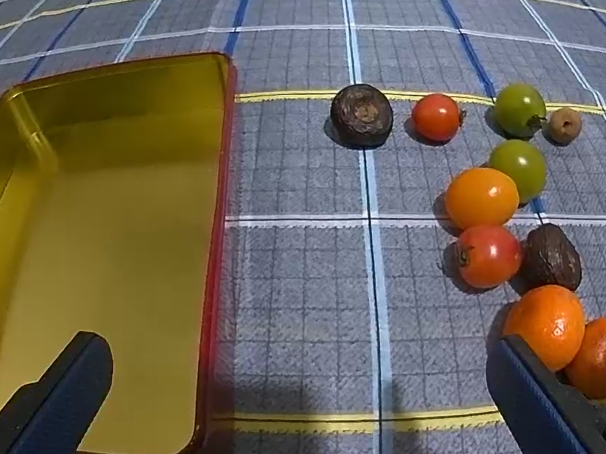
Guess how far the dark wrinkled purple-brown fruit @ column 362, row 115 is from the lens. In centimeters, please. Roughly is fine. Just the number. -> 27
open gripper how much for the dark wrinkled purple-brown fruit @ column 362, row 115, in centimeters? Roughly is fine. Just the number. -> 4
